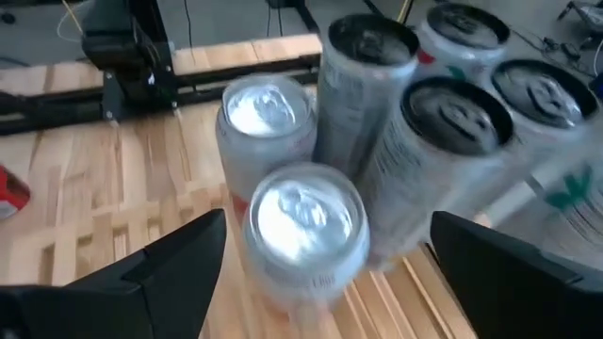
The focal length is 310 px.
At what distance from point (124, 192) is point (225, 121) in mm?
372

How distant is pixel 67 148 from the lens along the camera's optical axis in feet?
1.63

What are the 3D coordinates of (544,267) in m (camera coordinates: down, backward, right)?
(0.021, -0.065, 0.051)

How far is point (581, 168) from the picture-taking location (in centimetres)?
15.1

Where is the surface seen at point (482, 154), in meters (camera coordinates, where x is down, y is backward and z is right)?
(-0.006, -0.130, 0.075)

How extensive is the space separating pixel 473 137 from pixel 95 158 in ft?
1.80

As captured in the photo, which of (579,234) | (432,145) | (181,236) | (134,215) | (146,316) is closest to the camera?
(146,316)

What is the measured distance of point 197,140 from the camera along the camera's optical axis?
1.747 feet

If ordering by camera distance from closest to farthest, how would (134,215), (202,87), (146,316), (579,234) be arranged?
1. (146,316)
2. (579,234)
3. (134,215)
4. (202,87)

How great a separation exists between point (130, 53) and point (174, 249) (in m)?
0.48

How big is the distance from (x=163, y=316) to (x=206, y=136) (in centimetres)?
50.4

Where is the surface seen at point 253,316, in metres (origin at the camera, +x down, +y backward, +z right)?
(0.110, -0.227, -0.040)

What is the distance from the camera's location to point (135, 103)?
1.762 feet

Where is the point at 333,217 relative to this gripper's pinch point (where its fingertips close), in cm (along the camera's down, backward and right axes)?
(0.4, -3.3, 0.1)

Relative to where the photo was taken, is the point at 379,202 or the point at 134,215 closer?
the point at 379,202

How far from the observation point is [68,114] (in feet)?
1.68

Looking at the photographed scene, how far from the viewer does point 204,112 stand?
1.882ft

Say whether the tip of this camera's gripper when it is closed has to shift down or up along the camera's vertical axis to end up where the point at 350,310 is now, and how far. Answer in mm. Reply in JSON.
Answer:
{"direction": "down", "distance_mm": 90}

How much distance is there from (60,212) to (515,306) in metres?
0.54

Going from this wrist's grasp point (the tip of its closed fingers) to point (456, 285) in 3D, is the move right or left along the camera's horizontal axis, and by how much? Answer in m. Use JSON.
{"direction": "right", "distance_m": 0.034}

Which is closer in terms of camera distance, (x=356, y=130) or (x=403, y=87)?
(x=403, y=87)

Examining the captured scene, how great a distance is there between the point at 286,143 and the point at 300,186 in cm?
3.3

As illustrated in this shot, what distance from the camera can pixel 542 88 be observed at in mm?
159

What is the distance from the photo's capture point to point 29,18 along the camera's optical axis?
212.1 cm

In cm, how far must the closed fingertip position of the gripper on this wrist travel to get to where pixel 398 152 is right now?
5.7

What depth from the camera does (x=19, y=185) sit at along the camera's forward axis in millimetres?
419

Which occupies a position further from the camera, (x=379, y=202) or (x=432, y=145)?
(x=379, y=202)
